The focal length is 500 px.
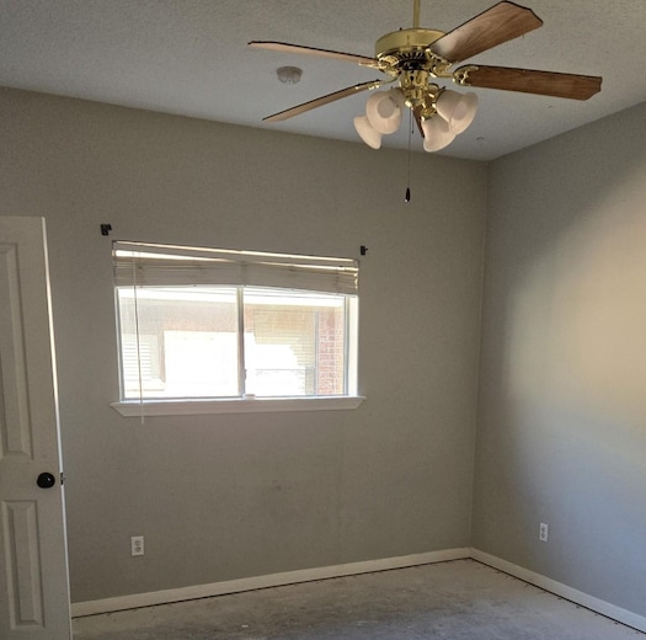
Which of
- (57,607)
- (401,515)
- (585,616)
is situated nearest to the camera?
(57,607)

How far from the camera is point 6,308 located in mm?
2161

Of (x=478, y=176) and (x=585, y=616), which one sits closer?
(x=585, y=616)

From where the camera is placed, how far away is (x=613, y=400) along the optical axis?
273 centimetres

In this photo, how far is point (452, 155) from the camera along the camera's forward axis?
344 cm

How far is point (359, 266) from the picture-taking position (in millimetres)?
3276

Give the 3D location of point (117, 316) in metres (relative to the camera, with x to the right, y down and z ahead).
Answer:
(-1.14, -0.02, 2.82)

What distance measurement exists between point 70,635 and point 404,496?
2074 millimetres

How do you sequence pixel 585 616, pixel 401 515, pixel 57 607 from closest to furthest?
pixel 57 607 < pixel 585 616 < pixel 401 515

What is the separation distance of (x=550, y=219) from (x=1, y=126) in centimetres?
309

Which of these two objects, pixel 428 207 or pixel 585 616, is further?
pixel 428 207

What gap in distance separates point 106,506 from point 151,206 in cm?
170

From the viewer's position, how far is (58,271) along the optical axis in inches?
106

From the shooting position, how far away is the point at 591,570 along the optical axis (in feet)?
9.21

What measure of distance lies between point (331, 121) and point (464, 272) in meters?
1.41

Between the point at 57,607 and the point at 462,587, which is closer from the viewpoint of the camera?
the point at 57,607

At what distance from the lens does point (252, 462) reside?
307 centimetres

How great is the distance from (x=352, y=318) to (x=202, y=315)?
967mm

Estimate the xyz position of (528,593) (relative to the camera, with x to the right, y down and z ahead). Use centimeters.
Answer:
(127, 169, 301)

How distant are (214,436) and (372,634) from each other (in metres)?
1.38

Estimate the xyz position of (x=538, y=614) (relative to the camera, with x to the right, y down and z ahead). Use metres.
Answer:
(1.23, 1.68, 2.77)

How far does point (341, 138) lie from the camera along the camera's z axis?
3176 mm

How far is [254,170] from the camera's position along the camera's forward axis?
304 cm
